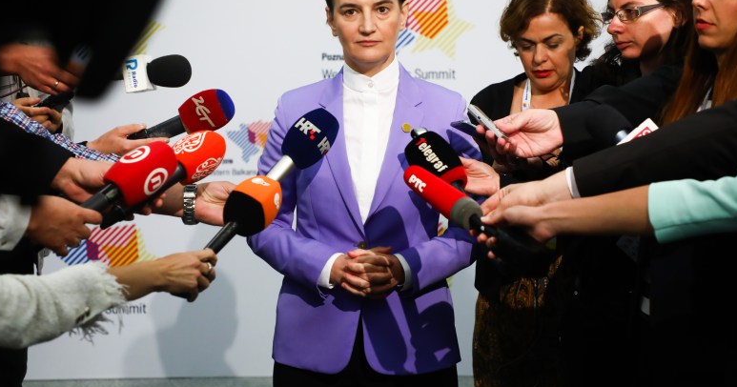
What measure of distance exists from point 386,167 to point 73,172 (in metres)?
0.79

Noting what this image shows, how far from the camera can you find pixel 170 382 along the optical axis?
12.5 feet

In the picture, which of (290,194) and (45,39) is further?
(290,194)

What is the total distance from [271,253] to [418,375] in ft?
1.67

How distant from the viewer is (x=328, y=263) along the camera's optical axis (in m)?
2.06

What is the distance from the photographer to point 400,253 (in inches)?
82.0

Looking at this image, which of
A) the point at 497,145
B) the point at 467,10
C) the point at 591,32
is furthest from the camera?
the point at 467,10

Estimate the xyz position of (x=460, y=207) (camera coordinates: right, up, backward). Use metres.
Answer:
(0.19, -0.03, -1.59)

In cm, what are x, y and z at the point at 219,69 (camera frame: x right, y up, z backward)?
(-70, 58, -370)

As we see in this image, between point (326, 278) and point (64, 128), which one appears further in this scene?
point (64, 128)

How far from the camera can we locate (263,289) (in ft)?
12.4

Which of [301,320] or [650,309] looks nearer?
[650,309]

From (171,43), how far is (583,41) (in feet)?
6.35

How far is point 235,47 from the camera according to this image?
12.1 ft

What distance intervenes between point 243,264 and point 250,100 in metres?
0.78

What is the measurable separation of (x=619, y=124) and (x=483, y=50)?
1.92 meters

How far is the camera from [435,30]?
3.66 meters

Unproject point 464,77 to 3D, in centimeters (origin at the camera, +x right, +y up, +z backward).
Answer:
(45, 54, -368)

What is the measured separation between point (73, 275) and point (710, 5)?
1.35 meters

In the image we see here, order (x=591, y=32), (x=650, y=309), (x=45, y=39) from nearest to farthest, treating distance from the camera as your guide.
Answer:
(x=45, y=39)
(x=650, y=309)
(x=591, y=32)

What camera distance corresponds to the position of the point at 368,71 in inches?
88.0

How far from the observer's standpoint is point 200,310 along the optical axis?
150 inches

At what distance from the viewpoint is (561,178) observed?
1638mm
